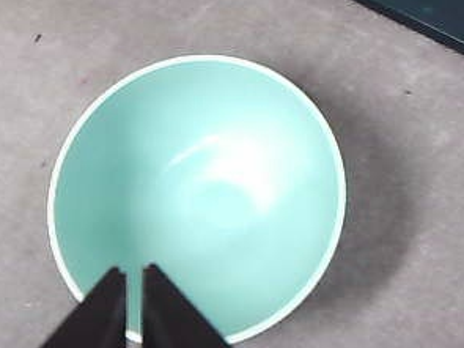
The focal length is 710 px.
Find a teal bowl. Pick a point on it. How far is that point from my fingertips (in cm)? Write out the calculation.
Where the fingertips would meet: at (136, 289), depth: about 12.3 cm
Teal bowl: at (200, 169), depth: about 34.2 cm
Forward = object depth - fingertip depth = 34.2 - 12.3 = 21.9 cm
Right of the fingertips: about 3.3 cm
Down from the fingertips: about -0.5 cm
Straight-line distance = sqrt(forward^2 + right^2 + down^2) = sqrt(21.9^2 + 3.3^2 + (-0.5)^2) = 22.2 cm
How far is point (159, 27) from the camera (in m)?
0.380
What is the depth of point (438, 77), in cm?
32.1
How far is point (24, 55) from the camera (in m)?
0.401
